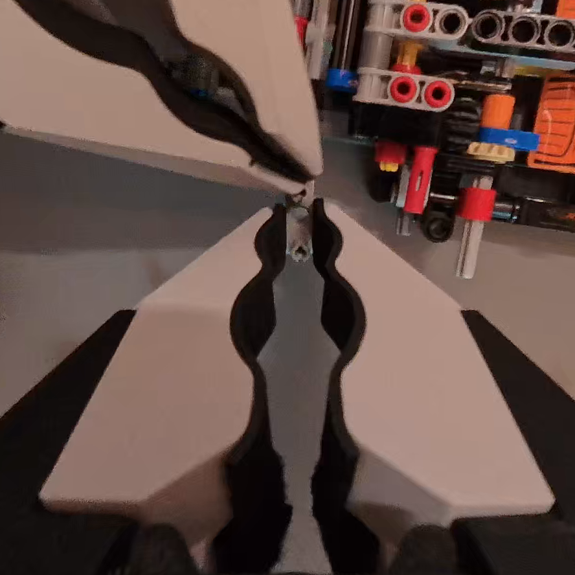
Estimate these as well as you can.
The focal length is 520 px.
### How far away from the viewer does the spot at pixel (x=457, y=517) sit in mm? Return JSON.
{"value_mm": 64}

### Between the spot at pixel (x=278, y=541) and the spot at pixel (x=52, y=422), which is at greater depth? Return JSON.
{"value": "spot at pixel (x=278, y=541)"}

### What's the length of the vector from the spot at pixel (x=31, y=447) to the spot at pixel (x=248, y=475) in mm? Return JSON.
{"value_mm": 29}

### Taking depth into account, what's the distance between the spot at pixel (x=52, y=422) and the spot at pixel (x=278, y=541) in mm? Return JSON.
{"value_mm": 138}

